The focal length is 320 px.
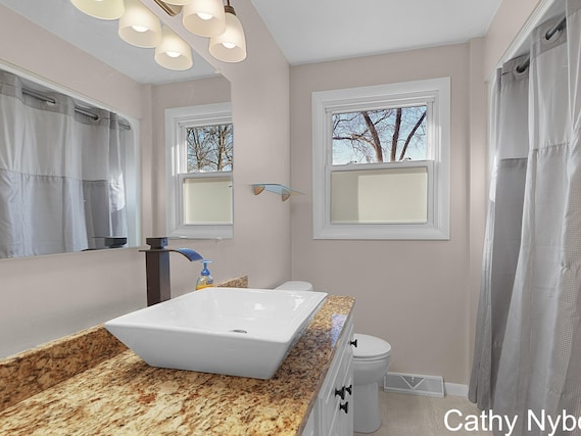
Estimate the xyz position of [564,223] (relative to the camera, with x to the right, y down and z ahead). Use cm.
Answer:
(101, 2, 115)

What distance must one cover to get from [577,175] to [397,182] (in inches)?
53.9

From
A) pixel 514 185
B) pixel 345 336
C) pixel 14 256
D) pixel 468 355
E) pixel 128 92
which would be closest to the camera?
pixel 14 256

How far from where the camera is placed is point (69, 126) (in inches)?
33.9

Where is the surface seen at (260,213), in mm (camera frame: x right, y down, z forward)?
(-185, -26, 2034)

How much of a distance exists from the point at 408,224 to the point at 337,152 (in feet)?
2.62

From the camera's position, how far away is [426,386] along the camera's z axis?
2288 mm

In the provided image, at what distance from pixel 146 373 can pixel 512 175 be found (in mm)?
1994

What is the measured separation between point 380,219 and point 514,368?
125cm

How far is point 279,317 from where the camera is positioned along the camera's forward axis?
1.02m

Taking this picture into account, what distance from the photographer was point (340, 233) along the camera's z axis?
252 cm

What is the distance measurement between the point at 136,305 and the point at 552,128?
178 cm

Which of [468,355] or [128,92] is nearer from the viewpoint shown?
[128,92]

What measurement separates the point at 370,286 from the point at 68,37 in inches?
87.3

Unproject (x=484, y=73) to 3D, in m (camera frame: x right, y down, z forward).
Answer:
(1.33, -0.99, 2.16)

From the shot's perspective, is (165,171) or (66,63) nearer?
(66,63)

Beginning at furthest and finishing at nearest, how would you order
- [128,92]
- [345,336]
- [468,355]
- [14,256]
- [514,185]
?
[468,355], [514,185], [345,336], [128,92], [14,256]

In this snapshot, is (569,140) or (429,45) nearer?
(569,140)

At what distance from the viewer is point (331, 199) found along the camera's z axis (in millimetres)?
2592

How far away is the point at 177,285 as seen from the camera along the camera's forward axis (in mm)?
1325

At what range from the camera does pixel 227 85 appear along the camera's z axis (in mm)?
1592

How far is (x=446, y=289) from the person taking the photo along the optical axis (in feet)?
7.52

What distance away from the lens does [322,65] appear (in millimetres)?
2550
